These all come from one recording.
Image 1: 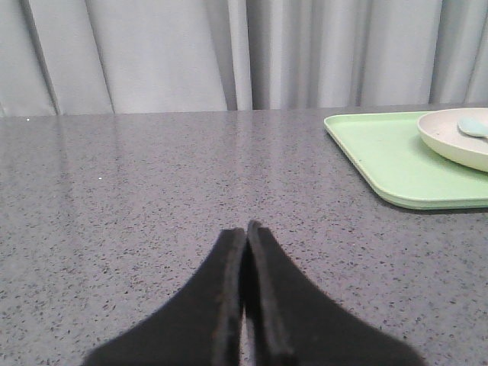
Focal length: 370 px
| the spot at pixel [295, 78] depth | 63cm |
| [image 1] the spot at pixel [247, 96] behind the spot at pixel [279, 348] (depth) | 56cm |
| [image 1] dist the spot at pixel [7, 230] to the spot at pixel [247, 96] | 41cm |
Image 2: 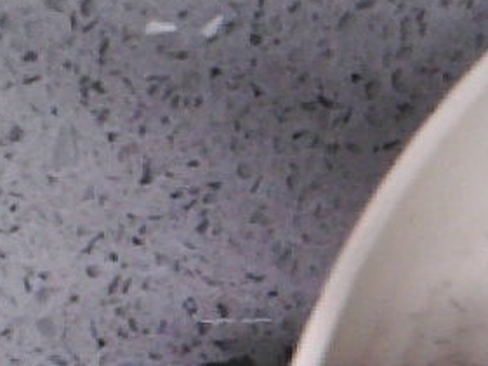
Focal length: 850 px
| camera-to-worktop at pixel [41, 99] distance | 14cm |
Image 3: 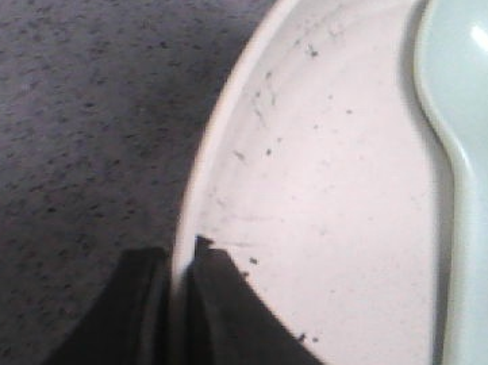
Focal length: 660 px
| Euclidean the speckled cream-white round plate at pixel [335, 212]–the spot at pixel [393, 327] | 3cm |
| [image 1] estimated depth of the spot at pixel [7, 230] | 30cm |
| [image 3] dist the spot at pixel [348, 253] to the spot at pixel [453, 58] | 6cm |
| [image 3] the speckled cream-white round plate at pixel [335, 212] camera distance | 17cm |
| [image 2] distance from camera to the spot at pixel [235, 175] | 13cm |
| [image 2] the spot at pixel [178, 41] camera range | 14cm |
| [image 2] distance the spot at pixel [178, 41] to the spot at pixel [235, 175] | 2cm |
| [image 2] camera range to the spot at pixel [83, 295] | 13cm |
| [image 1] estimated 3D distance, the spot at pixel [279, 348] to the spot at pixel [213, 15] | 59cm |
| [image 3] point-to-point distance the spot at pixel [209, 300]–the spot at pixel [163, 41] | 19cm |
